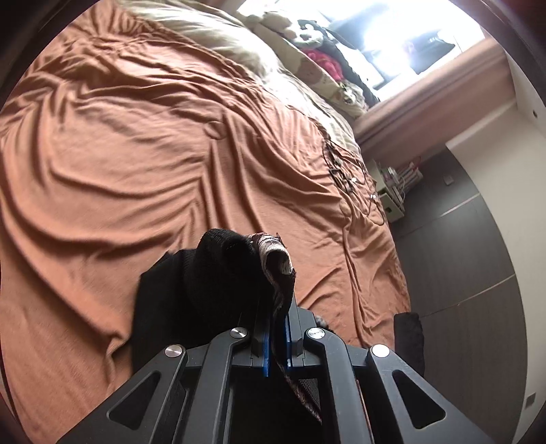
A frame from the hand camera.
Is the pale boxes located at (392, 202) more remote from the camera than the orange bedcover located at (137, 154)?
Yes.

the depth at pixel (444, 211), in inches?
48.1 inches.

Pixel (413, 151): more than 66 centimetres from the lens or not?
Yes.

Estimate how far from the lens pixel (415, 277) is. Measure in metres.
1.291 metres.

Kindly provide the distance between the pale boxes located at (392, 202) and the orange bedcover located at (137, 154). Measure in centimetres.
157.0 centimetres.

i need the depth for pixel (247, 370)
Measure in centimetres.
6.5 centimetres.

